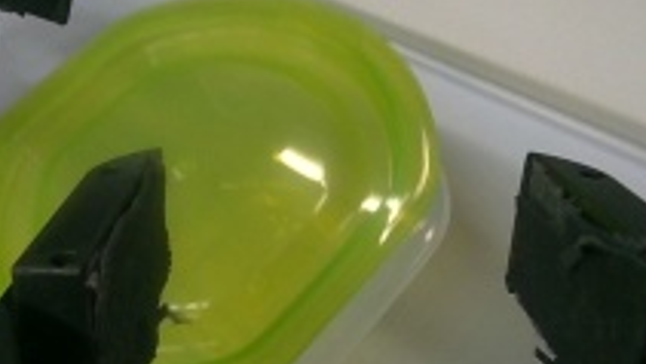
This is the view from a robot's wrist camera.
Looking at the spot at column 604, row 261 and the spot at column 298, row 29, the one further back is the spot at column 298, row 29.
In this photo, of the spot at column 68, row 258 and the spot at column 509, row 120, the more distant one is the spot at column 509, row 120.
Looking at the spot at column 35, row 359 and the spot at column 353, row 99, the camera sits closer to the spot at column 35, row 359.
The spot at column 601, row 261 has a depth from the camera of 7.9 centimeters.
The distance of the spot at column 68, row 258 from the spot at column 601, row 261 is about 6.0 centimeters.
